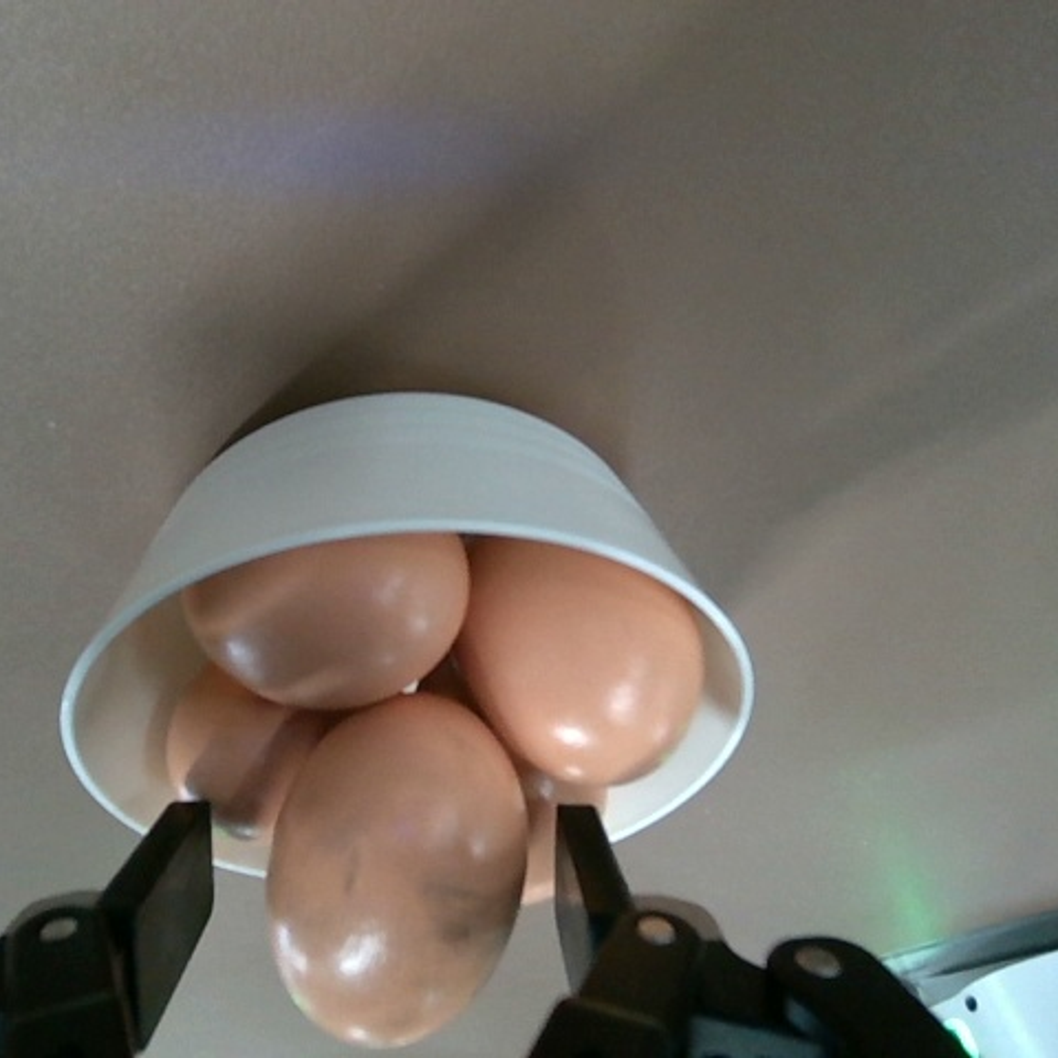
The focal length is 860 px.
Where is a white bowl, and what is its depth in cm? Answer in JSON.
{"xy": [393, 461], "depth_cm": 12.0}
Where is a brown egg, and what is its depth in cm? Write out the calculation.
Position in the image: (393, 882)
Endpoints: (274, 847), (519, 891)
Span in the image = √((519 - 274)² + (891 - 847)²) = 249 px
Real span ≈ 3.8 cm
Distance = focal length · real span / span in the image = 860 · 3.8 / 249 = 13.1 cm
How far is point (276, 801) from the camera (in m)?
0.147
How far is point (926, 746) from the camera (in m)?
0.267
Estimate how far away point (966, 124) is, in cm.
12.5
